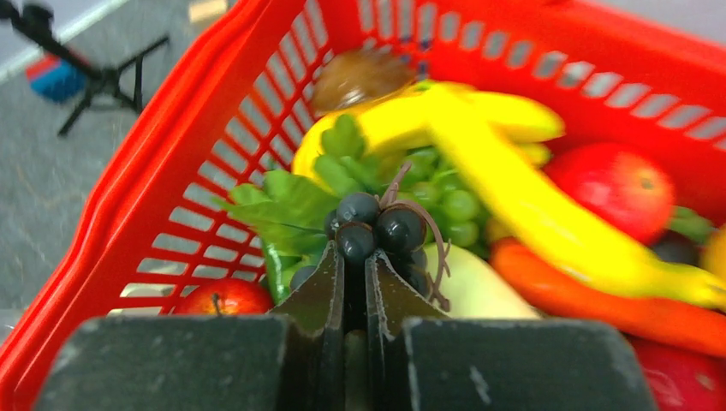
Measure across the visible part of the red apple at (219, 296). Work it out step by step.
True span ≈ 5.6 cm
Edge pixels: (182, 298), (269, 295)
Apparent span = √((269 − 182)² + (298 − 295)²) = 87 px
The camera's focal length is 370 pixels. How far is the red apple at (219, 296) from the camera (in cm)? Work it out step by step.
Distance = focal length × true span ÷ apparent span = 370 × 5.6 ÷ 87 = 23.8 cm
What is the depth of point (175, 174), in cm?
19.9
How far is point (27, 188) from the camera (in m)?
0.461
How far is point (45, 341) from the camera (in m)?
0.174
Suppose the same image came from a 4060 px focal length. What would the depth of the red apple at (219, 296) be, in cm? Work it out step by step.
Distance = focal length × true span ÷ apparent span = 4060 × 5.6 ÷ 87 = 261.3 cm
